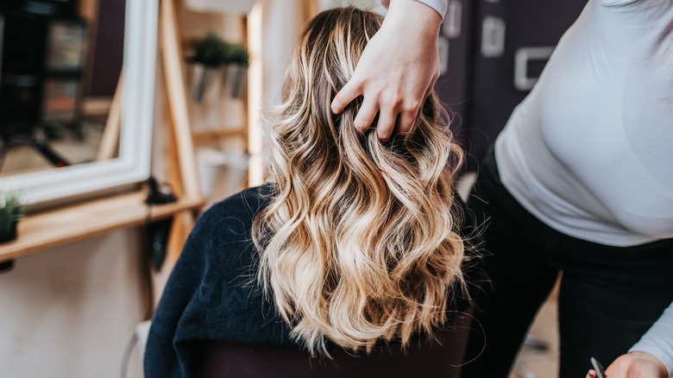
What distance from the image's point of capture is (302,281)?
73cm

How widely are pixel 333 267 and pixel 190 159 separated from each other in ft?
3.02

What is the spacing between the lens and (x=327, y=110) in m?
0.71

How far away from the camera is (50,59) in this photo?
1.33 metres

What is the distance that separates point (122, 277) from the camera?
5.12ft

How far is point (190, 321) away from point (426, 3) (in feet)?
1.83

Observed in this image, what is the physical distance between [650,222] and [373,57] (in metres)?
0.55

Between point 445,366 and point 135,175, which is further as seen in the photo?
point 135,175

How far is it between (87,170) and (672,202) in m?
1.35

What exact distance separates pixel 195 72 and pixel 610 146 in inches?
51.1

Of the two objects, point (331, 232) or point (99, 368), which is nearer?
point (331, 232)

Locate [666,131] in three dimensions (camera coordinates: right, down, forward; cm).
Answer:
(49, -9, 74)

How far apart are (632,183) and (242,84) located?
1.32 meters

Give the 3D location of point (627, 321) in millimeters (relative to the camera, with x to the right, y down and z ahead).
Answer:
(542, 246, 932)

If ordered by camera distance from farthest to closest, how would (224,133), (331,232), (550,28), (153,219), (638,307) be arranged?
(550,28) > (224,133) > (153,219) > (638,307) > (331,232)

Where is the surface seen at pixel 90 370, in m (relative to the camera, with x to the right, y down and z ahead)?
(-0.73, 0.54, 1.49)

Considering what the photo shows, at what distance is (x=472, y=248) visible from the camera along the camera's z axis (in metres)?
0.85

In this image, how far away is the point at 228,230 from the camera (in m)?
0.74

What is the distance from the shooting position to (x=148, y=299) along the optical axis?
159 cm

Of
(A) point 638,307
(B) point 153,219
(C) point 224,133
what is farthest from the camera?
(C) point 224,133

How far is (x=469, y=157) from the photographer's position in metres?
2.76

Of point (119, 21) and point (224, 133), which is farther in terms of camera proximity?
point (224, 133)

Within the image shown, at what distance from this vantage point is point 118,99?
1442 mm
